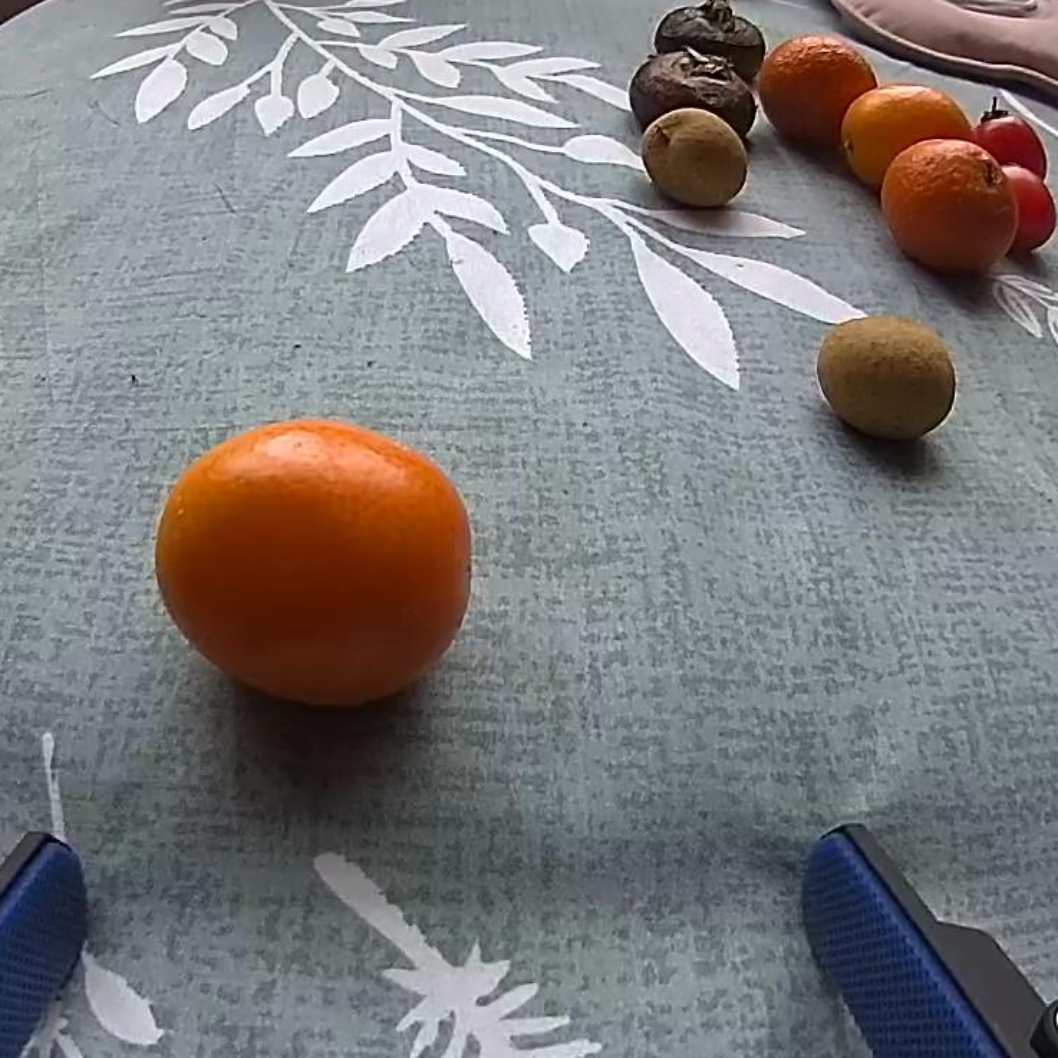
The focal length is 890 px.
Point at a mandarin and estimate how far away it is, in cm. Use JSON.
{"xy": [312, 550], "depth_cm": 10.2}
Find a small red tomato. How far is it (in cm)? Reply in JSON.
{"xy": [1038, 213], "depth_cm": 20.0}
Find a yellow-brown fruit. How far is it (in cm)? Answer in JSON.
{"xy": [886, 375], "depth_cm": 14.8}
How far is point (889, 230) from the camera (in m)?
0.204
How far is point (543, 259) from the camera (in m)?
0.196
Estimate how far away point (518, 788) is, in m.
0.116
